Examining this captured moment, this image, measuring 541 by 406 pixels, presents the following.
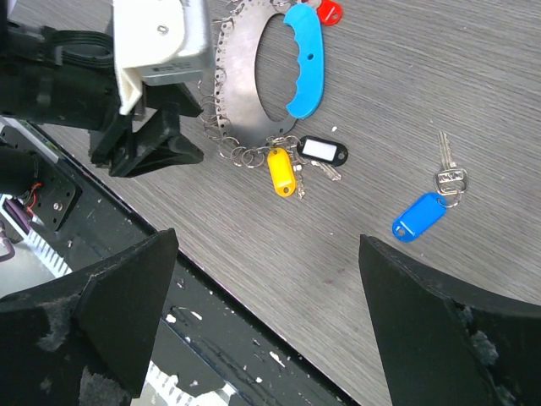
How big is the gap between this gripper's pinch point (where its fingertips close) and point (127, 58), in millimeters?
112

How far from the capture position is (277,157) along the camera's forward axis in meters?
0.32

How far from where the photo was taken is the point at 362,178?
293mm

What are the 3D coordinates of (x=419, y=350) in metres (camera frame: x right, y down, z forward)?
(0.040, 0.040, 0.089)

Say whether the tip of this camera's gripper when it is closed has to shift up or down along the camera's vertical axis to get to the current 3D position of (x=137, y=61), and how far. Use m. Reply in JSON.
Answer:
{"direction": "up", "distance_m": 0.087}

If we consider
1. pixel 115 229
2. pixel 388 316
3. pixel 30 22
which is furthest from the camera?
pixel 30 22

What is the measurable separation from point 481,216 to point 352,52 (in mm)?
182

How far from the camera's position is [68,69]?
7.75 inches

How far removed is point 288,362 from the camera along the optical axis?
0.987 ft

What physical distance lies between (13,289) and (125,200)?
0.752 ft

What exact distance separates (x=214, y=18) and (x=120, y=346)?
0.38 meters

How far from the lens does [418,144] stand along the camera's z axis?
0.911 ft

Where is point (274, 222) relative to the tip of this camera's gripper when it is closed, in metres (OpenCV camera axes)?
(0.005, 0.001, 0.171)

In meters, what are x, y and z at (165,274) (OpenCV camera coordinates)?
(-0.044, 0.030, 0.137)

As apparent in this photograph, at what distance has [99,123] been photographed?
221mm

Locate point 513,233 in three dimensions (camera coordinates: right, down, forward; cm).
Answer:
(18.1, 2.3, 24.5)

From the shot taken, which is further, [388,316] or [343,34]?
[343,34]

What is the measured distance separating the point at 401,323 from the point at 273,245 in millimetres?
221

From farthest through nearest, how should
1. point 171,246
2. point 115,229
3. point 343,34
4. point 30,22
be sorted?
point 30,22
point 115,229
point 343,34
point 171,246

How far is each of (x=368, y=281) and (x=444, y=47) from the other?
0.24 meters

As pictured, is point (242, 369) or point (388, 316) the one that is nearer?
point (388, 316)

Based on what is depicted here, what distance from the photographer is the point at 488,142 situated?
25.8 cm

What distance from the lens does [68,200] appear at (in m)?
0.42

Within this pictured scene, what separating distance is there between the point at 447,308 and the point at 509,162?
0.763ft

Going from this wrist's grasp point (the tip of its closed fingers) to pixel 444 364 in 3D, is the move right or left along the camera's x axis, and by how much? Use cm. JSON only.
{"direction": "right", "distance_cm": 4.3}

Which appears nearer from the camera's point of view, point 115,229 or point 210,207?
point 210,207

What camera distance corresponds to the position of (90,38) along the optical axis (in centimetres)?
21.0
